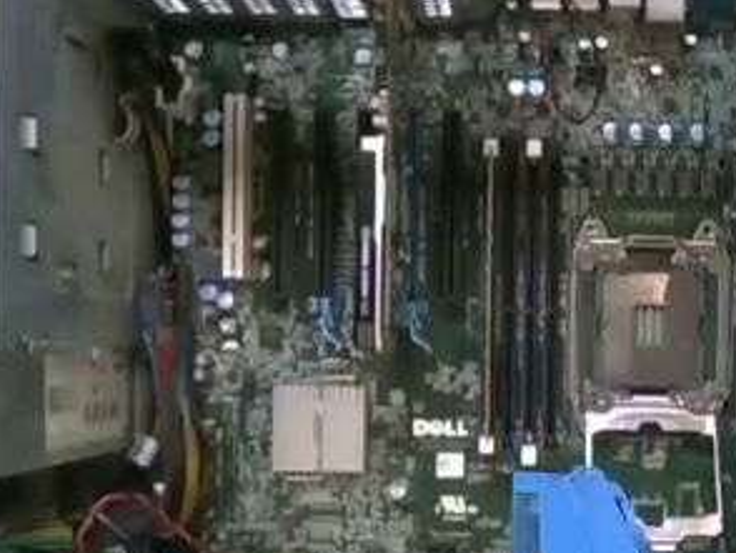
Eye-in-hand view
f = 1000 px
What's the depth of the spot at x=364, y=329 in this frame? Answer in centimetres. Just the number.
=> 42.0
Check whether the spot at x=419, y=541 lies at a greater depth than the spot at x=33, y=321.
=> yes
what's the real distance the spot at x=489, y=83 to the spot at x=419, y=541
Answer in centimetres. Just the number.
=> 22.6
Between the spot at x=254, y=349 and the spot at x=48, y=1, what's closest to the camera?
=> spot at x=48, y=1
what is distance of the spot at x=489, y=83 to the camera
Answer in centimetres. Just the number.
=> 49.2
